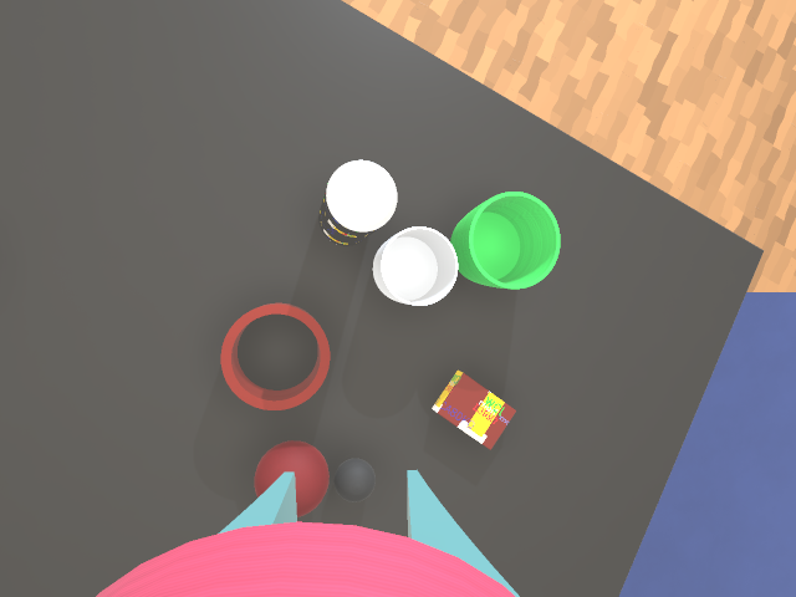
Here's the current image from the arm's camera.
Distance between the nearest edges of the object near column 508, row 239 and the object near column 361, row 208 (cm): 7.7cm
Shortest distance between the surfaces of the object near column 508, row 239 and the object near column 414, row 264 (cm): 0.9cm
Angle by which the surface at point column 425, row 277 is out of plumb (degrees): 90 degrees
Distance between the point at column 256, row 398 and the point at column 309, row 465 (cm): 7.4cm
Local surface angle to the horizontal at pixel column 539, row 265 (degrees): 87 degrees
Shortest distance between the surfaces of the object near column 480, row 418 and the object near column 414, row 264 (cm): 8.2cm
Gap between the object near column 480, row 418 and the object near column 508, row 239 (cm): 8.9cm
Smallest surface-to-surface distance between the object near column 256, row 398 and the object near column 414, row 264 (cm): 6.8cm
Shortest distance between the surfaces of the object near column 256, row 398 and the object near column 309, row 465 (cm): 3.3cm
